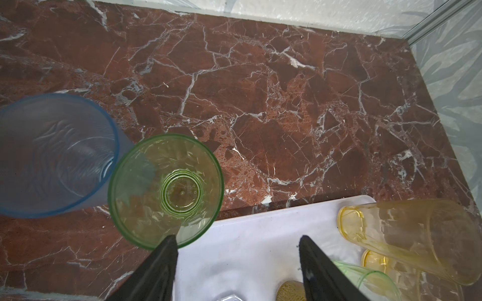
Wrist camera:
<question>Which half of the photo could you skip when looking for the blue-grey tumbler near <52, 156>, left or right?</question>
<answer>Right</answer>
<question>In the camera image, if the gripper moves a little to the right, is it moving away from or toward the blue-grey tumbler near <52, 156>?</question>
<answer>Away from</answer>
